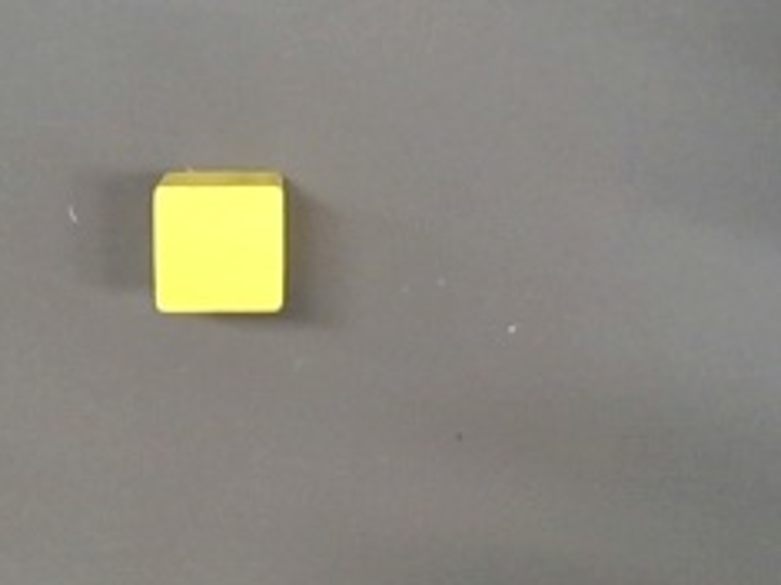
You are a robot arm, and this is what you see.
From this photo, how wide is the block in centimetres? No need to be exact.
Roughly 5 centimetres
